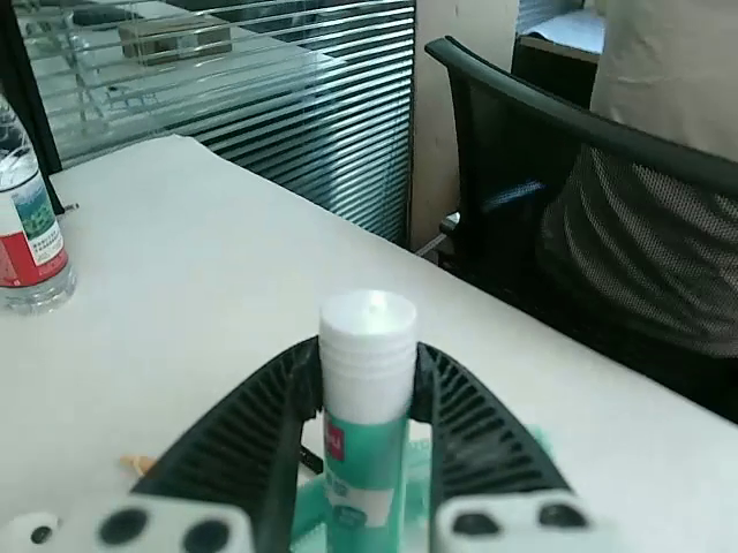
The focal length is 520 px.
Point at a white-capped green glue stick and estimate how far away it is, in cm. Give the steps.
Pixel: (366, 402)
Opposite edges: (323, 421), (406, 421)
Apparent size = 406 - 323 = 83 px
Actual size ≈ 2.1 cm
Depth = focal length * actual size / apparent size = 520 * 2.1 / 83 = 13.2 cm
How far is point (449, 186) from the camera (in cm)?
124.5
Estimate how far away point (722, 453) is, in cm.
42.6
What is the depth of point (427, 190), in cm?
123.6
